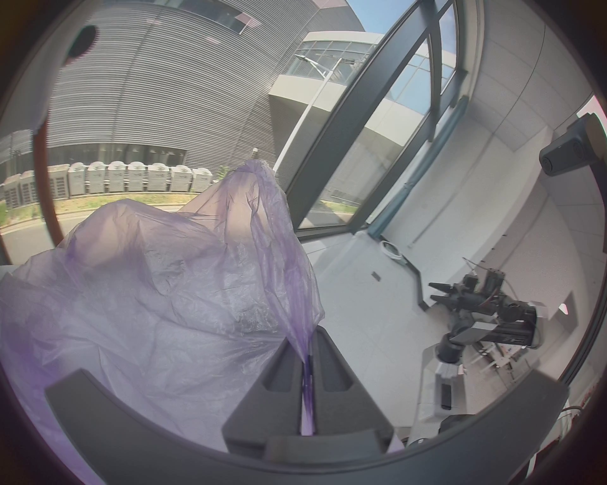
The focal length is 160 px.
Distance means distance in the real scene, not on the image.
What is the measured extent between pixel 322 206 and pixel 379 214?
1.636 meters

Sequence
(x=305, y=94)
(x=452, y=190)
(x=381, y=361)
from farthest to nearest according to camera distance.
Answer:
1. (x=452, y=190)
2. (x=381, y=361)
3. (x=305, y=94)

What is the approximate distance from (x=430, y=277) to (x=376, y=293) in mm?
1421

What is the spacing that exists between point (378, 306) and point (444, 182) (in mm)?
2476

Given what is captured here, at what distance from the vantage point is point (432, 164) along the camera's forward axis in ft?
6.760

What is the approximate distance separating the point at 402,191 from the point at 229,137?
259.1 cm

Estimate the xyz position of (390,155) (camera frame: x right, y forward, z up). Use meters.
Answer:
(0.948, 1.533, 0.952)

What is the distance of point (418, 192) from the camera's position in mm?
2437

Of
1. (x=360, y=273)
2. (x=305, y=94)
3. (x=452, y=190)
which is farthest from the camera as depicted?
(x=452, y=190)

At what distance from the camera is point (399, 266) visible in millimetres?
2366

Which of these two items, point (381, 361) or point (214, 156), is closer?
point (214, 156)

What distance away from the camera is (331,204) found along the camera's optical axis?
4.687ft

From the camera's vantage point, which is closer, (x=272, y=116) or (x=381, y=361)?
(x=272, y=116)

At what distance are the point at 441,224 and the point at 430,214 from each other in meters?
0.245

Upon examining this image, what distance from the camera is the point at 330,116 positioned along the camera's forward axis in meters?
0.683

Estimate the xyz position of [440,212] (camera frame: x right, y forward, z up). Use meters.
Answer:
(2.287, 2.231, 0.503)

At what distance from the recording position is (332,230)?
1.758 meters

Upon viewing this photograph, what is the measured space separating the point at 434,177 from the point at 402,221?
3.171 feet

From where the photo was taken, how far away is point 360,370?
668mm

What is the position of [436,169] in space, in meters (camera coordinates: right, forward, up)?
(2.247, 2.163, 1.248)

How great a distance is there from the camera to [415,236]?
257.8cm

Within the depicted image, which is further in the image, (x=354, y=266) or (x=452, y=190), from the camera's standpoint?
(x=452, y=190)

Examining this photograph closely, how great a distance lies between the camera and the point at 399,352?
2.952ft
